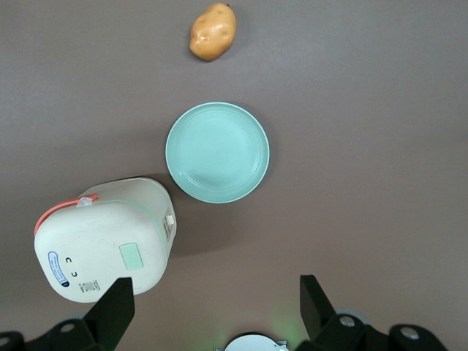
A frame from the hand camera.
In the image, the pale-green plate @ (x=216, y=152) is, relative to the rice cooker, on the right.
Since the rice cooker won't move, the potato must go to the left in the image to meet it.
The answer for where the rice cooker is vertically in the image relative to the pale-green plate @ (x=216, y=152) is down.
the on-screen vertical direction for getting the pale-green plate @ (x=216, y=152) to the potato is up
